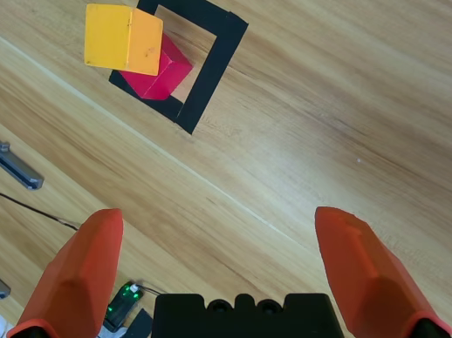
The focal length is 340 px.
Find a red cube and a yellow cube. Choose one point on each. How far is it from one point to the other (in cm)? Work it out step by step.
Red cube: pixel (154, 88), depth: about 27.7 cm
Yellow cube: pixel (123, 34), depth: about 22.5 cm
Difference across the image: about 2.3 cm
Depth difference = 27.7 - 22.5 = 5.2 cm
Straight-line distance = sqrt(difference across the image^2 + depth difference^2) = sqrt(2.3^2 + 5.2^2) = 5.7 cm
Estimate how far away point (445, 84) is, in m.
0.228
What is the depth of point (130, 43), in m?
0.227
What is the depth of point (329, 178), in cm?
27.3
